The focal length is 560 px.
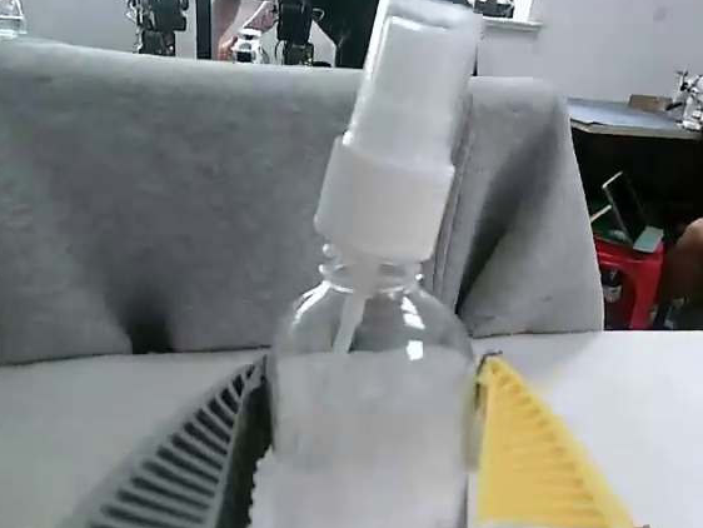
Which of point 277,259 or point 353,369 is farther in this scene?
point 277,259

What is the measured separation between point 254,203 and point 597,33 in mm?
2579

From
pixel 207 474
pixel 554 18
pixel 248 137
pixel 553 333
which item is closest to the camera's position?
pixel 207 474

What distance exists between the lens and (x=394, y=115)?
0.092m

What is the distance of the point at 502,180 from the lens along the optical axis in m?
0.356

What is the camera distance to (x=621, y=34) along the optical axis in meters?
2.426

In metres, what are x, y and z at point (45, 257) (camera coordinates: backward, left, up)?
(-0.311, 0.170, 0.004)

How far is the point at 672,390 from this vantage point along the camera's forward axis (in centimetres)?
40.5

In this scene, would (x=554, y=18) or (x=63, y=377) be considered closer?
(x=63, y=377)

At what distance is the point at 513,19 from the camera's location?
2.488 meters

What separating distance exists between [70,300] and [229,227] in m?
0.106

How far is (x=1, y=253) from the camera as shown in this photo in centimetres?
30.4

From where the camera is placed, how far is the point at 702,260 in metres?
1.470

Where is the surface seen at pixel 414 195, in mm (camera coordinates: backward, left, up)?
(-96, -11, 12)

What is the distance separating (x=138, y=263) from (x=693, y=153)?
1.839 m

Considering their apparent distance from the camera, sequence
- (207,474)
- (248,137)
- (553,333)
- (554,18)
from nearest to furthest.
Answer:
(207,474), (248,137), (553,333), (554,18)

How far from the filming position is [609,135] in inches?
70.27

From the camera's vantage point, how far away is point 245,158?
1.000 feet

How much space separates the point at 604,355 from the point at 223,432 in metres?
0.410

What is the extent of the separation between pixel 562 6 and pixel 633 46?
1.133 ft

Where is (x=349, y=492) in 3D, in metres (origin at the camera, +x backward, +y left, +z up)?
(-0.104, 0.000, -0.042)

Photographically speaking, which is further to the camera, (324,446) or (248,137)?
(248,137)

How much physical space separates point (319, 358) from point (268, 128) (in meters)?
0.223
